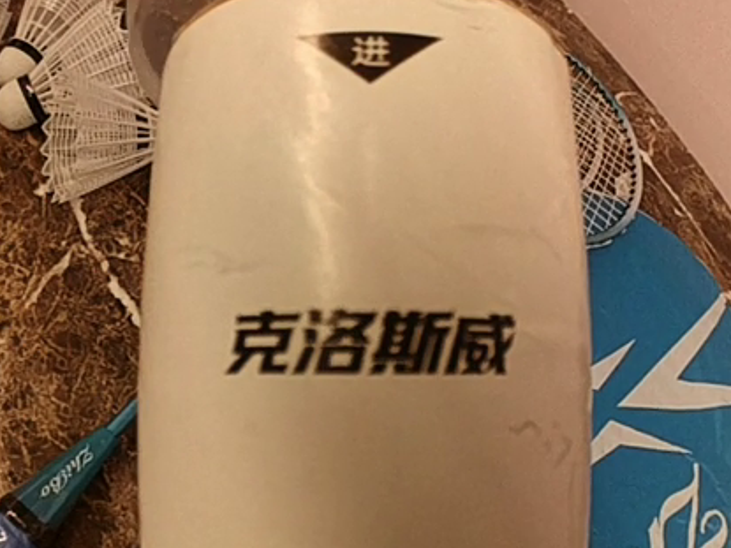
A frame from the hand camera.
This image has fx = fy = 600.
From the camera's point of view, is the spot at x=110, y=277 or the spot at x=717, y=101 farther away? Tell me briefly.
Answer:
That's the spot at x=717, y=101.
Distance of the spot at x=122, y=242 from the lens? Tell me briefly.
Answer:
26.2 cm.
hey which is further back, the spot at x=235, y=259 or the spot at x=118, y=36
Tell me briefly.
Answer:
the spot at x=118, y=36
